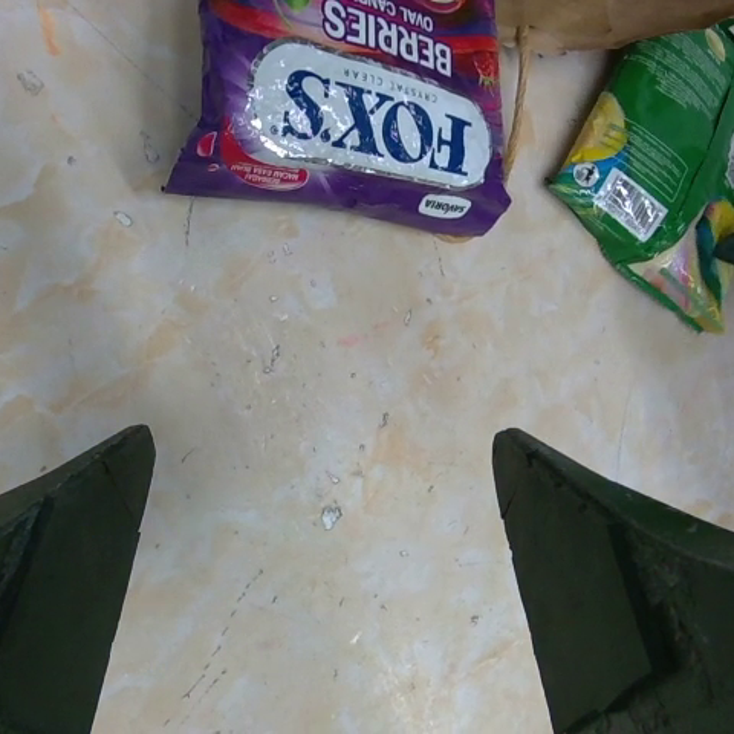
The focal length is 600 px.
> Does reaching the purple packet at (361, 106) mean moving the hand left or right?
Right.
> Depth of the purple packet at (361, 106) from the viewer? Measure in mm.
Approximately 189 mm.
